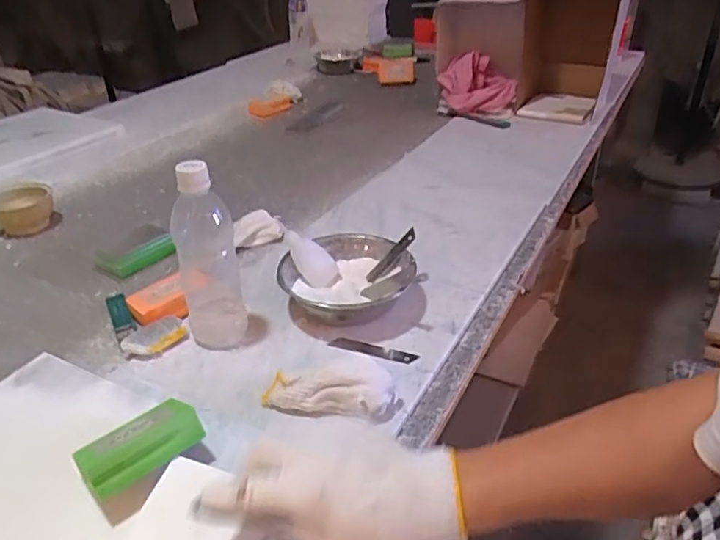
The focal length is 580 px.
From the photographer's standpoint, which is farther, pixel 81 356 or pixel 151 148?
pixel 151 148

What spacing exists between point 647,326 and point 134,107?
1.764 meters

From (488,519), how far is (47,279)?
2.236 ft

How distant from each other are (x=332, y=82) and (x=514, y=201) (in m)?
0.810

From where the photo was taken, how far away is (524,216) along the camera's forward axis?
0.893 m

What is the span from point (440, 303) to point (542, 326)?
0.974 meters

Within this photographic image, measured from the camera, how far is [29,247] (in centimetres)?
86.3

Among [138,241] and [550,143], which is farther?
[550,143]

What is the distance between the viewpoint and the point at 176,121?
4.269 ft

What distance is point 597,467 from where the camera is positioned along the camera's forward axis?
360mm

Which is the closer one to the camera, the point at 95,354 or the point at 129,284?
the point at 95,354

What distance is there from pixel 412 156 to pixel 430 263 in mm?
415

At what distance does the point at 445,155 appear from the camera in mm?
1110

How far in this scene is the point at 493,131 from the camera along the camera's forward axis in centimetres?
121.0

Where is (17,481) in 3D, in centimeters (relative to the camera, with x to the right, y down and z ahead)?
(-29.1, 18.0, 49.0)

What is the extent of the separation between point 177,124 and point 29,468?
946 millimetres

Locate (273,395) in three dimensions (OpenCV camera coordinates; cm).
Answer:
(-8.4, 12.3, 56.1)

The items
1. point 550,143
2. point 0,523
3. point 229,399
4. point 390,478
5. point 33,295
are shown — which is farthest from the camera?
point 550,143

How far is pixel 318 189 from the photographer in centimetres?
101.7

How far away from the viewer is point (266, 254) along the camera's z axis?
2.733ft

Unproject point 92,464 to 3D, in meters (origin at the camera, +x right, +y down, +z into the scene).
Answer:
(-0.213, 0.154, 0.457)

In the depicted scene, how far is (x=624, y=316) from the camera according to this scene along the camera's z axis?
205.9 cm

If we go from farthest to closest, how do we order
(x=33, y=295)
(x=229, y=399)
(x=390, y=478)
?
(x=33, y=295), (x=229, y=399), (x=390, y=478)
